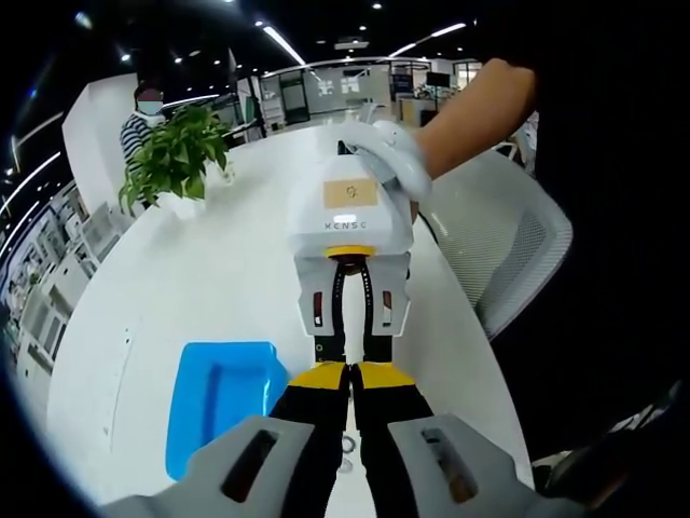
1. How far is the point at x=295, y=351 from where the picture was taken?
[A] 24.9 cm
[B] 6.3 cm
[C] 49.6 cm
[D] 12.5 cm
A
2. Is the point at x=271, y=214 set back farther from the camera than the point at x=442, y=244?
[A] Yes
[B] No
A
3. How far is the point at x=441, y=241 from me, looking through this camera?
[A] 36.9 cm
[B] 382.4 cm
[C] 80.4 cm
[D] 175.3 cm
A
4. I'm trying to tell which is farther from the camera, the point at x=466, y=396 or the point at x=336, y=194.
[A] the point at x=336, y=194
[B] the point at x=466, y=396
B
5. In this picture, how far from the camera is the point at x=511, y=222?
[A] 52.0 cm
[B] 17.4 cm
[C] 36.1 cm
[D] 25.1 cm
D
